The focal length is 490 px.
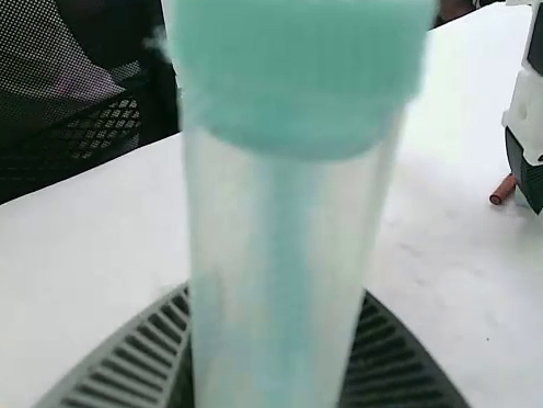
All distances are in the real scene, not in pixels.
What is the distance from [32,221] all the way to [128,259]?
0.114 metres

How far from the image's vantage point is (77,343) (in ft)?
0.950

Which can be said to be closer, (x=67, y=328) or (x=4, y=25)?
(x=67, y=328)

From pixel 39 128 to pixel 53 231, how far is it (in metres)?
0.405

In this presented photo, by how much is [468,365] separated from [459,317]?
0.096 ft

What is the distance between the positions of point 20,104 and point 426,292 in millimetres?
636

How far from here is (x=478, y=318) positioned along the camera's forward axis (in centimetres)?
26.5

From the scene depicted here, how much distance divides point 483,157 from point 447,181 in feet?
0.138

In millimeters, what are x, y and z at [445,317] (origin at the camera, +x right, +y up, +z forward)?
(91, -59, 267)

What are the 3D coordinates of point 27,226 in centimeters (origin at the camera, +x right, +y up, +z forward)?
(-19.7, -1.8, 39.5)

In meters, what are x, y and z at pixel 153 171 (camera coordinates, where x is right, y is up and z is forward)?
(-0.104, 0.029, 0.434)

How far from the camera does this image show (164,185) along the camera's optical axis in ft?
1.351

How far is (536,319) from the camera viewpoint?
0.260 meters

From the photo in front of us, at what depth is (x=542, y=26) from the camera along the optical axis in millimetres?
251

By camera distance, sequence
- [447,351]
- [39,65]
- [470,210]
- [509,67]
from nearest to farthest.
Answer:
[447,351]
[470,210]
[509,67]
[39,65]

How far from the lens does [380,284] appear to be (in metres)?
0.291

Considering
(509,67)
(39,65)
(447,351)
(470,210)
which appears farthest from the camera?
(39,65)

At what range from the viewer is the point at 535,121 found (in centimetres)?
27.0

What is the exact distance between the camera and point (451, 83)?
0.487 metres

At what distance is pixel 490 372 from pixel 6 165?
2.326ft

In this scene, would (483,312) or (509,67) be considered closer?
(483,312)

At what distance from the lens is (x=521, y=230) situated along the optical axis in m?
0.313
